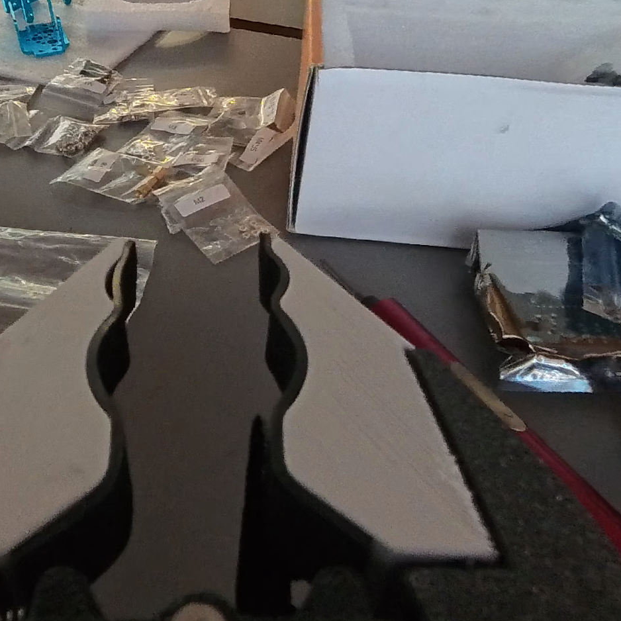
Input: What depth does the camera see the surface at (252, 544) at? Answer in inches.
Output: 6.8 inches
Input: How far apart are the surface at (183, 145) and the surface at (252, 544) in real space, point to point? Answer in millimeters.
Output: 229 millimeters
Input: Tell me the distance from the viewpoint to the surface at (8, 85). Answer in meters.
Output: 0.340 meters
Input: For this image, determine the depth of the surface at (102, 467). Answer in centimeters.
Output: 6.9 centimeters
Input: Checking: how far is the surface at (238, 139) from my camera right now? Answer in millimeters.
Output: 322 millimeters
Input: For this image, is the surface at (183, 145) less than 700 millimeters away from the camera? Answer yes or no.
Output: Yes
